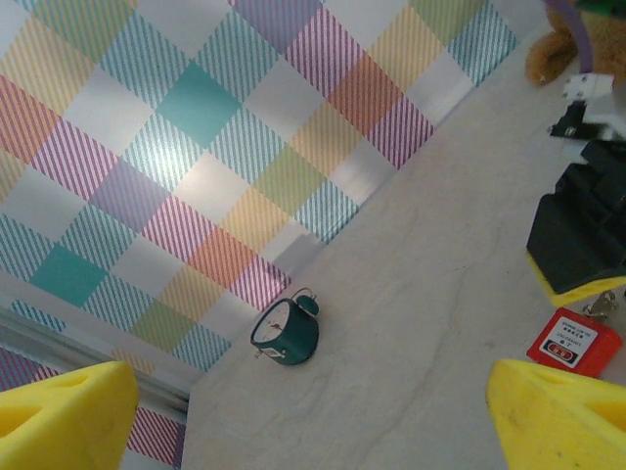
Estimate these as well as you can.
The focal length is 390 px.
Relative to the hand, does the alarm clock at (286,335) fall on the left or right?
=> left
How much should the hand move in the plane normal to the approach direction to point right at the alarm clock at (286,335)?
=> left 2.8 centimetres, down 26.0 centimetres
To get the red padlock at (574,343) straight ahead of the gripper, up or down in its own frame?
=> down
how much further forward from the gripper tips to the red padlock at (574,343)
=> 13.7 centimetres
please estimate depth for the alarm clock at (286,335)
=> 49.7 centimetres
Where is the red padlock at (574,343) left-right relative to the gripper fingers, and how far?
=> right 18.5 centimetres
